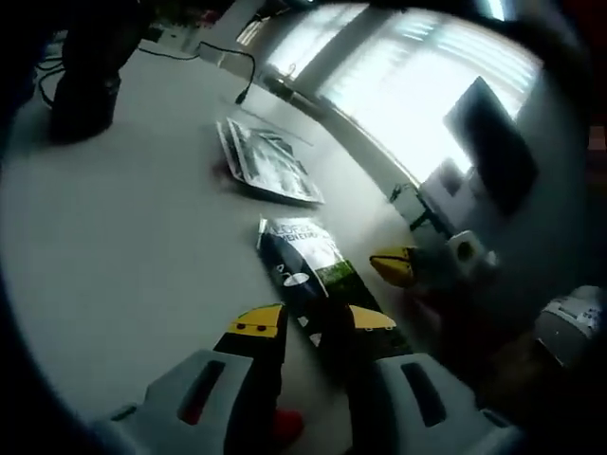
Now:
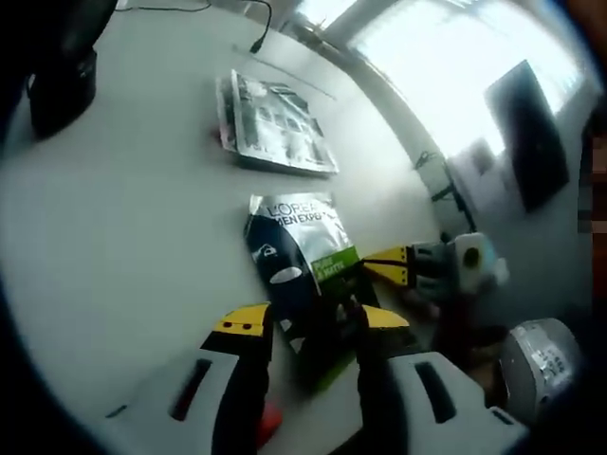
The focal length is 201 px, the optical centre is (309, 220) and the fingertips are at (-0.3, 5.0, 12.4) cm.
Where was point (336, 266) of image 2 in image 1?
[335, 275]
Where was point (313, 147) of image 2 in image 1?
[301, 182]
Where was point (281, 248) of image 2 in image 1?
[289, 258]
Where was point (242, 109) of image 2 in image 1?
[242, 149]
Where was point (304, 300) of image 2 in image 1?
[315, 300]
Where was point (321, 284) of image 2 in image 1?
[327, 288]
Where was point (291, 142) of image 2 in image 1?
[284, 178]
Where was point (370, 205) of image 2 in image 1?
[355, 231]
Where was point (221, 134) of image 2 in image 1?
[229, 166]
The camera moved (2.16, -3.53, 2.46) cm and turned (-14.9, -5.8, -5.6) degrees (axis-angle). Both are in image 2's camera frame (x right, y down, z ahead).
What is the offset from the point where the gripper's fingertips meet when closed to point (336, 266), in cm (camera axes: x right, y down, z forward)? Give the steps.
Match in image 1: (335, 275)
Lens distortion: small
With the camera's turn undone = (335, 275) rotated by (14.9, 5.8, 5.6) degrees = (352, 225)
Disparity in y = 225 - 266 = -41 px
Pixels from centre = 225 - 220 = 5 px
Depth = (focal length * move down - pixels from centre * move ahead) / disparity = (201 * (-3.53) - 5 * 2.46) / (-41) = (-709.53 - 12.3) / (-41) = -721.83 / (-41) = 17.6 cm
Right of the camera = (x - centre x) * depth / focal length = (336 - 309) * 17.6 / 201 = 2.4 cm
Down from the camera = (y - centre y) * depth / focal length = (266 - 220) * 17.6 / 201 = 4.0 cm
From the fingertips = (right, down, depth) - fingertips = (2.4, 4.0, 17.6) - (-0.3, 5.0, 12.4) = (2.7, -1.0, 5.2) cm
Between the fingers? no
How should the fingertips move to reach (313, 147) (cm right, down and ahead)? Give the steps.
Match in image 1: (301, 182)
Lens distortion: too large to triangulate
Depth by eye ~ 24.4 cm
Right of the camera ~ 0.5 cm
Down from the camera ~ -9.3 cm
From the fingertips = (right, down, depth) - fingertips = (0.5, -9.3, 24.4) - (-0.3, 5.0, 12.4) = (0.8, -14.3, 12.0) cm
Between the fingers? no
